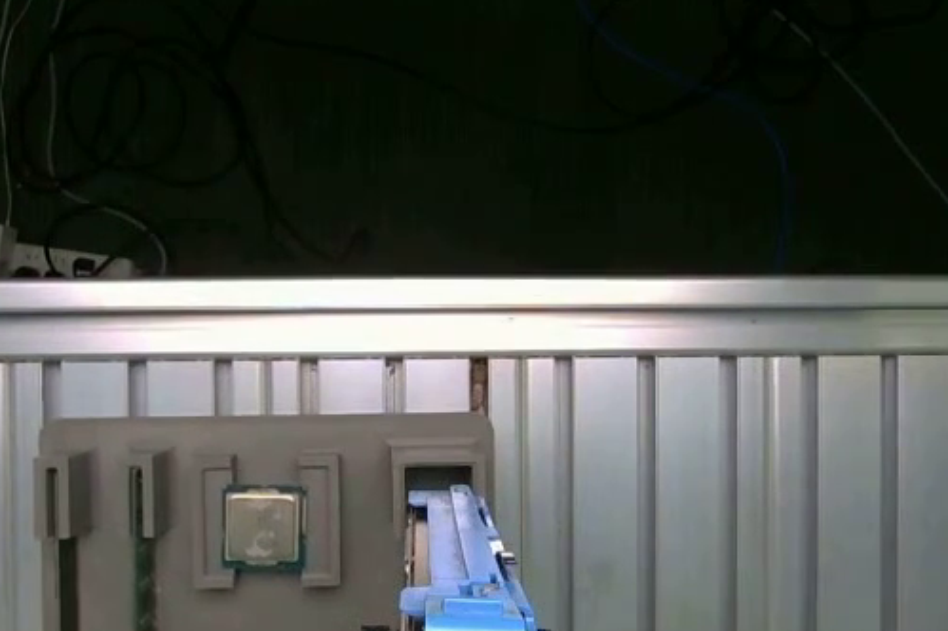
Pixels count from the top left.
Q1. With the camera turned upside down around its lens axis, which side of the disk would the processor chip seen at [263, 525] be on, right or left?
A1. Right.

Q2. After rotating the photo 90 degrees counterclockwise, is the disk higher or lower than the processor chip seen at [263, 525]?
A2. Higher.

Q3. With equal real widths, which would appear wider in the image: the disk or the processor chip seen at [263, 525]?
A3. The disk.

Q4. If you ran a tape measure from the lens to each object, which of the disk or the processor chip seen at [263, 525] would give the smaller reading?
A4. The disk.

